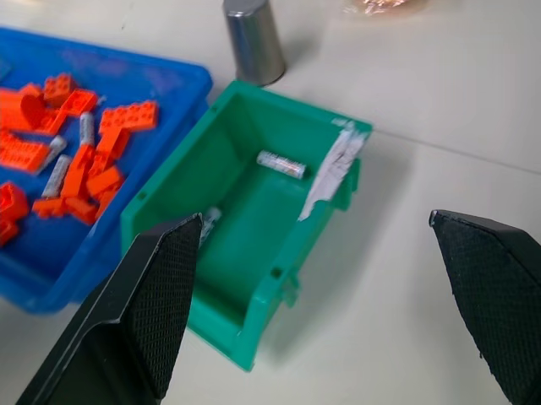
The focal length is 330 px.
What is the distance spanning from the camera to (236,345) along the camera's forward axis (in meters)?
0.203

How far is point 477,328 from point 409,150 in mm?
238

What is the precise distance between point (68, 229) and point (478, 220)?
31.8 cm

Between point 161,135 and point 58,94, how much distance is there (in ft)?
0.638

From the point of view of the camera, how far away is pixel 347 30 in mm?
385

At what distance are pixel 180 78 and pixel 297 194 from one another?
0.518 ft

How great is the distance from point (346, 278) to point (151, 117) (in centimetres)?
24.7

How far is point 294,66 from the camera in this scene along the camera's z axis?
1.205 ft

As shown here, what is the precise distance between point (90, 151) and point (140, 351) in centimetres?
32.6

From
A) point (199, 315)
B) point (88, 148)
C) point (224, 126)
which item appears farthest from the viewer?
point (88, 148)

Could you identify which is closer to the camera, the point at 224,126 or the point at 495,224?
the point at 495,224

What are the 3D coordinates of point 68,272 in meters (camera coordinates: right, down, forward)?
(-0.135, 0.048, 0.226)

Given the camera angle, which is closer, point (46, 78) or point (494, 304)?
point (494, 304)

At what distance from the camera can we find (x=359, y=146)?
23.0cm

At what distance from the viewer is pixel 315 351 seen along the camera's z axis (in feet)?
0.733

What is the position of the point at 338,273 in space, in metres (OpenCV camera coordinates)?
(0.053, 0.053, 0.247)

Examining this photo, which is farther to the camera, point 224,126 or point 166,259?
point 224,126

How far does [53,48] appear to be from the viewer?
1.173 ft

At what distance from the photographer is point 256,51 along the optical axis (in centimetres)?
33.9

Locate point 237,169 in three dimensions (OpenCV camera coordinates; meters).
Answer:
(-0.026, -0.030, 0.302)

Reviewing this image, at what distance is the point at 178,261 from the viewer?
0.080 m

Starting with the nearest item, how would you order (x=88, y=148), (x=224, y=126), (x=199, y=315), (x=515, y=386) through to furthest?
1. (x=515, y=386)
2. (x=199, y=315)
3. (x=224, y=126)
4. (x=88, y=148)

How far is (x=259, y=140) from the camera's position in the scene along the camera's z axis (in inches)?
11.66
